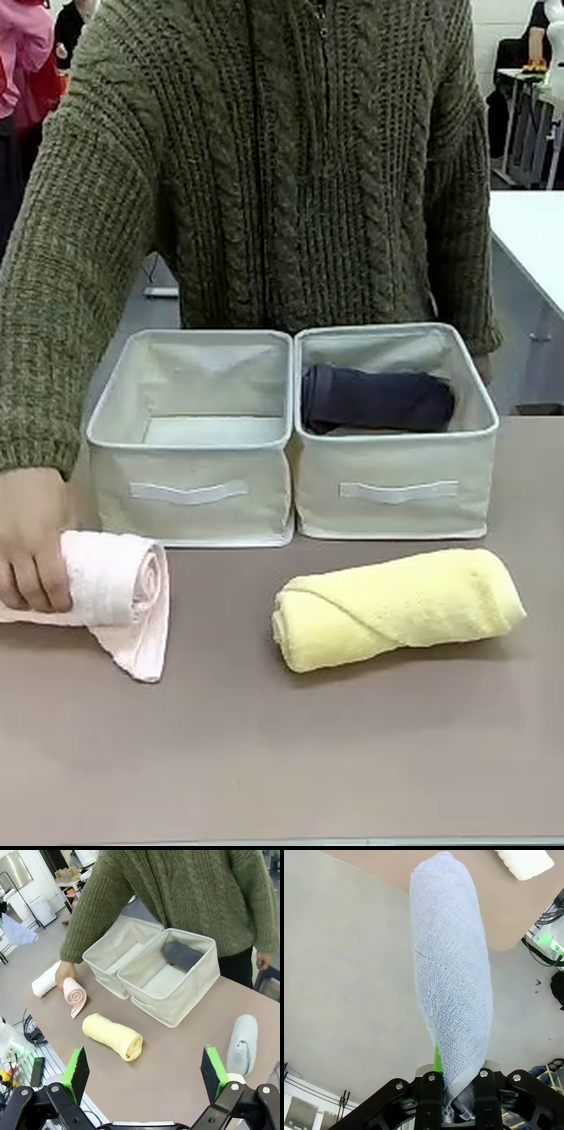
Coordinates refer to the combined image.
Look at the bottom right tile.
Distance of the light blue towel at x=450, y=983 relative to pixel x=415, y=1001 in metres?

1.61 m

Which has more distance from the camera: the light blue towel at x=450, y=983 or pixel x=384, y=1016?

Pixel x=384, y=1016

Is pixel x=563, y=1049 in front of pixel x=401, y=1008, as seen from the camera?

No

What depth does the camera see pixel x=302, y=965 at in metres?

1.56 m

Is pixel x=322, y=1057 nearer the camera than pixel x=415, y=1001, or is it the reverse?

Pixel x=415, y=1001

how far away is pixel x=460, y=981 from the camera in this shot
[metres]

0.13 m

